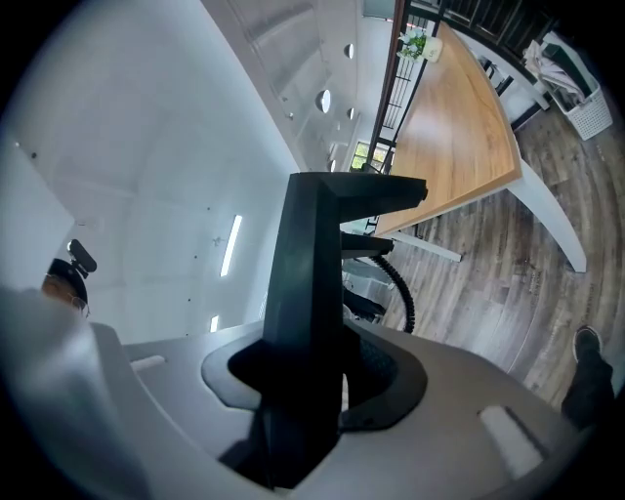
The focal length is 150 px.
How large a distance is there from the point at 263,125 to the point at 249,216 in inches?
90.31

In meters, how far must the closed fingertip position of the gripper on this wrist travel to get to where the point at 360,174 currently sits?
0.128

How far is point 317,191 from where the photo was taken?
99 millimetres

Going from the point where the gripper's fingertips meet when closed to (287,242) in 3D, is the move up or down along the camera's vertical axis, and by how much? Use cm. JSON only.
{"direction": "up", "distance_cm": 5.8}

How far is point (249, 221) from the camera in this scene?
3.513 meters

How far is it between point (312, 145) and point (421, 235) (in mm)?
4672

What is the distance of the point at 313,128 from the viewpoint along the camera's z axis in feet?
13.579

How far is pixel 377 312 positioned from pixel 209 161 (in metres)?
4.104

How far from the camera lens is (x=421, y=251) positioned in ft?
5.211

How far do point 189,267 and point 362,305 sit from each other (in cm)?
352.9

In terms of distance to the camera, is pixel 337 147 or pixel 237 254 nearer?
pixel 237 254

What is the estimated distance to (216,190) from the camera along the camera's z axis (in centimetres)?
267.9

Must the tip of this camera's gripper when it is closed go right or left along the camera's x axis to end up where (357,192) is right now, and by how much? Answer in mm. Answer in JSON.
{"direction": "right", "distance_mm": 42}

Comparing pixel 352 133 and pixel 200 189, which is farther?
pixel 352 133

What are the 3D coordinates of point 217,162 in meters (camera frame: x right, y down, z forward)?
(-1.991, -1.816, 2.448)

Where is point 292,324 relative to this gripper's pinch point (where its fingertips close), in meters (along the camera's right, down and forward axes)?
(-0.004, -0.014, -0.035)

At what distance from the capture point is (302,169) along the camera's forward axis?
2720mm

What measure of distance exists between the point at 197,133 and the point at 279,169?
180.2 centimetres

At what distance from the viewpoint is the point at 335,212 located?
99 mm

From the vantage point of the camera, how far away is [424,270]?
1.418m

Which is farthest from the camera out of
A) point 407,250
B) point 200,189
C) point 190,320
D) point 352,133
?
point 352,133

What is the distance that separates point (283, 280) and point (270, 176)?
4.018 m

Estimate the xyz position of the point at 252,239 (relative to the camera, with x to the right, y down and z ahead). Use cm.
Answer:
(-161.9, -28.9, 369.4)

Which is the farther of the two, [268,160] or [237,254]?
[237,254]

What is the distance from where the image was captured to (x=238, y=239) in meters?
3.393

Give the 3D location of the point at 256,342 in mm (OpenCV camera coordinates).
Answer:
(-30, 48, 67)

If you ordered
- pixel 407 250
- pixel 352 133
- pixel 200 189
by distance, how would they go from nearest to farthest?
1. pixel 407 250
2. pixel 200 189
3. pixel 352 133
